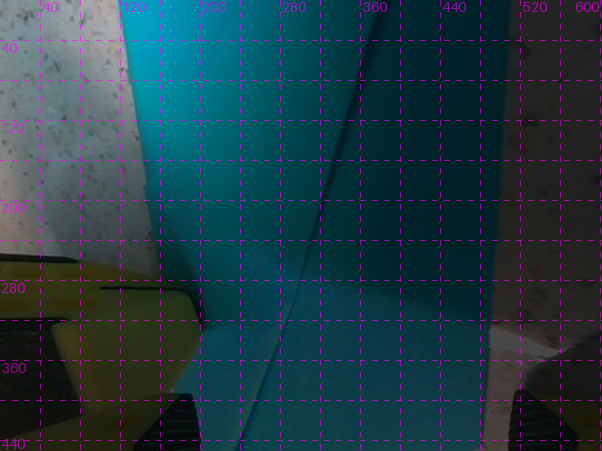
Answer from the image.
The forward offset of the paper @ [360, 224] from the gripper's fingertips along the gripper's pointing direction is 25 millimeters.
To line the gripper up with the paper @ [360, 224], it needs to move 1 millimeter to the right.
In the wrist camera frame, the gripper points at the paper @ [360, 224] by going up.
